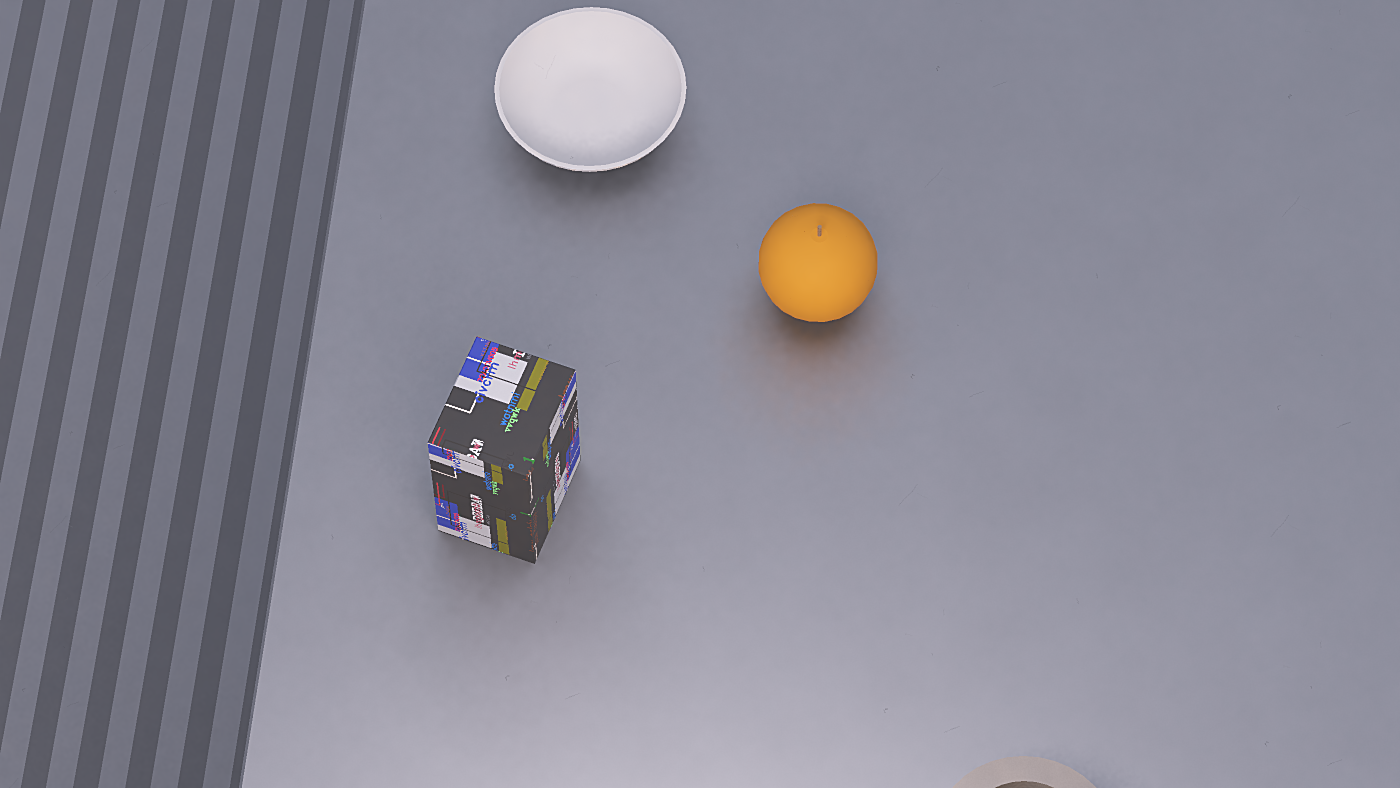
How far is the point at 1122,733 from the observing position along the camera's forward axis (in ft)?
8.422

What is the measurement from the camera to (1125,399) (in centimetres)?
267.3

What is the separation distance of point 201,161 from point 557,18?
800 mm

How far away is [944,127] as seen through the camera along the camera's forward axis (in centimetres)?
276.7

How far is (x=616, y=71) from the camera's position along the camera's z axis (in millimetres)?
2781

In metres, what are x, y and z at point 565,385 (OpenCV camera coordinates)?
(-0.080, -0.005, 2.543)

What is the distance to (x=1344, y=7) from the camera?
281.0cm

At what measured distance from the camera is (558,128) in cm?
276.2

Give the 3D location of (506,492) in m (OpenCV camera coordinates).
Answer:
(-0.115, 0.058, 2.545)

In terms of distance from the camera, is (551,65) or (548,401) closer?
(548,401)

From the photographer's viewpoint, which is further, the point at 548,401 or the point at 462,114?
the point at 462,114

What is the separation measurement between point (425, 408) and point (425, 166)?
175 millimetres

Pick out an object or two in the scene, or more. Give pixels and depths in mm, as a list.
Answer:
- bowl [590,89]: 2775 mm

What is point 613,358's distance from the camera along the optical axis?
8.816 ft

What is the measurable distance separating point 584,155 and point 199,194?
807mm

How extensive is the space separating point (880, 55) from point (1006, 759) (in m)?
0.522

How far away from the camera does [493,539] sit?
261.0 cm
